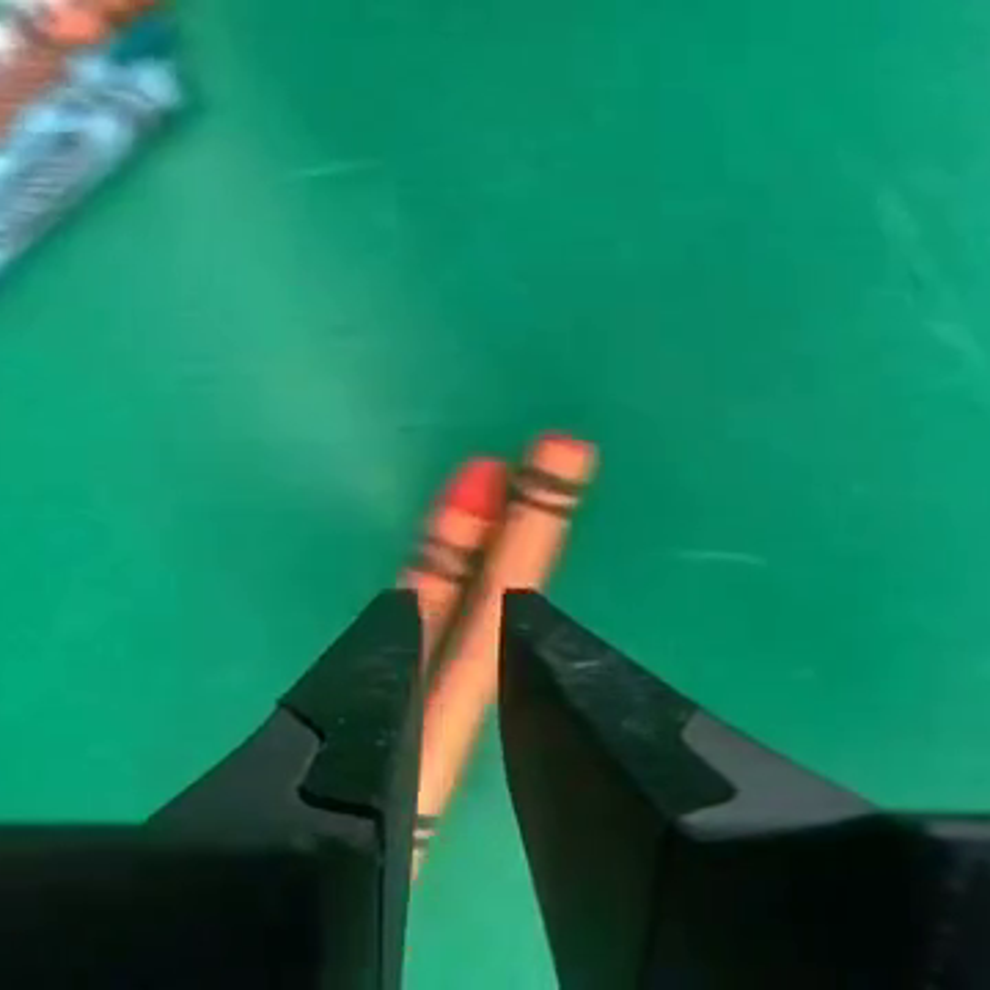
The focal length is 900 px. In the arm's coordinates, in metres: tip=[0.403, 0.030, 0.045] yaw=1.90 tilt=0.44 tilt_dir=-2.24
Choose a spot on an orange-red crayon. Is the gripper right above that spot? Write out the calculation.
Orange-red crayon: at (556, 468)
Spot straight below the gripper: (519, 599)
Gap right in the image ≈ 0.006 m
Gap up in the image ≈ 0.022 m
Image right, in the arm's axes = (cos(yaw), sin(yaw)) = (cos(1.90), sin(1.90)) = (-0.323, 0.946)
Image up, in the arm's axes = (-sin(yaw), cos(yaw)) = (-0.946, -0.323)
Move = gap right × image right + gap up × image up = 0.006 × (-0.323, 0.946) + 0.022 × (-0.946, -0.323) = (-0.023, -0.001) m
Goal = tip + move = (0.403, 0.030) + (-0.023, -0.001) = (0.380, 0.029) m
Distance to move = √((-0.023)² + (-0.001)²) = 0.023 m
Lined up (within 0.02 m)? 0.023 ≥ 0.02, so no
